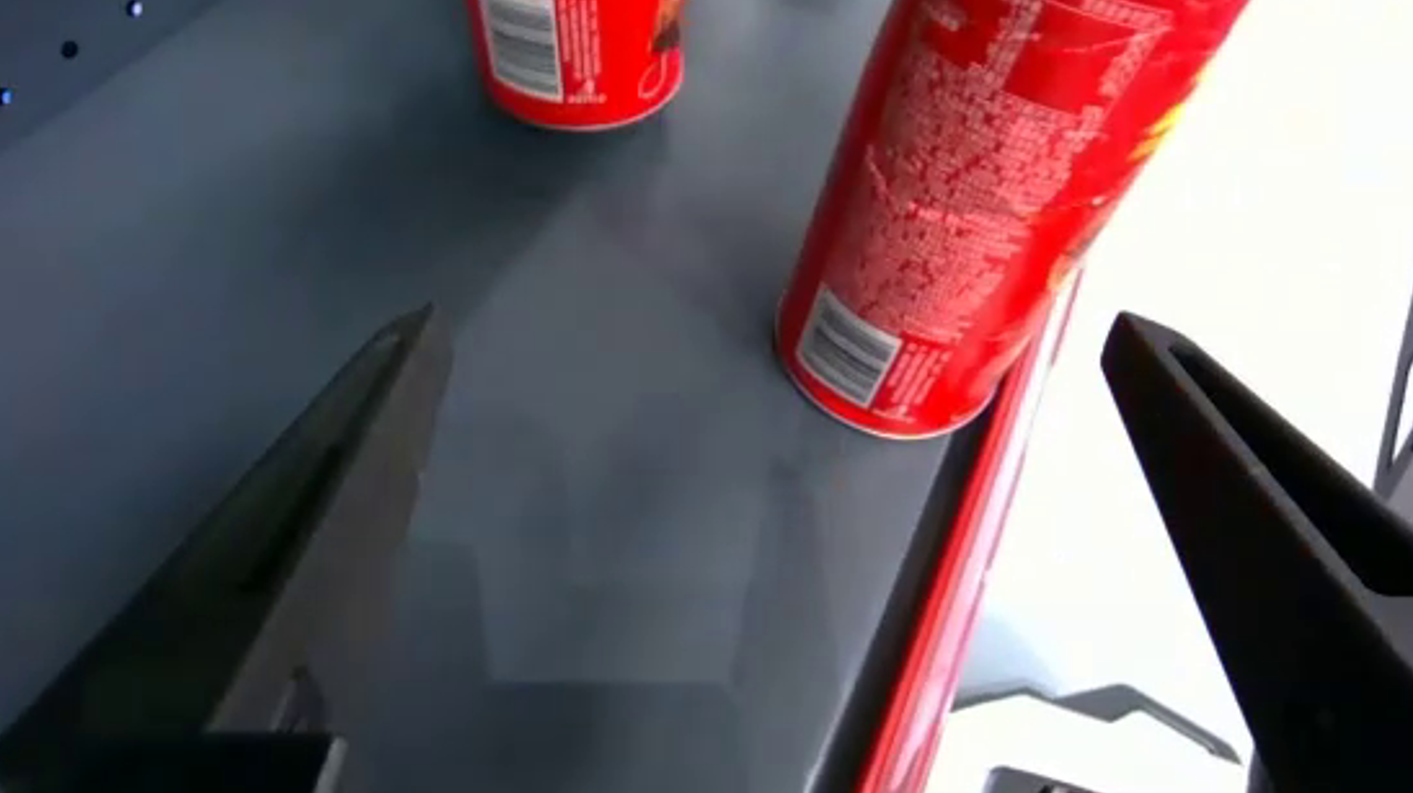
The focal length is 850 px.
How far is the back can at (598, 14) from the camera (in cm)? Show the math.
Actual size ≈ 5.9 cm
Edge pixels: (471, 14), (683, 14)
Apparent size = 683 - 471 = 212 px
Depth = focal length * actual size / apparent size = 850 * 5.9 / 212 = 23.7 cm
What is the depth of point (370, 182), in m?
0.260
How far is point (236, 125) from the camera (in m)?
0.267
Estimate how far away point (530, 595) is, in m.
0.197
